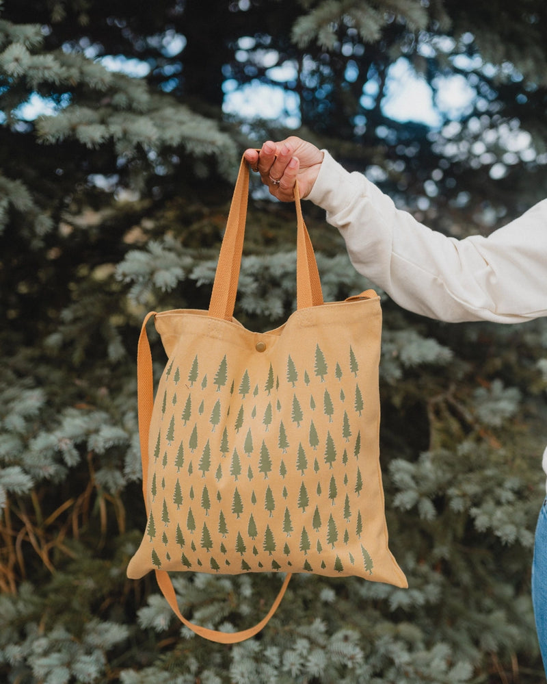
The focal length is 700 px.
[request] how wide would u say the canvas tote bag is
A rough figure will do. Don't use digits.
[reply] thirty-three centimetres
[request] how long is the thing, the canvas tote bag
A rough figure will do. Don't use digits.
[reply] sixty-seven centimetres
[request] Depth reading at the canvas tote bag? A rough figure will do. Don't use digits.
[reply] ninety-eight centimetres
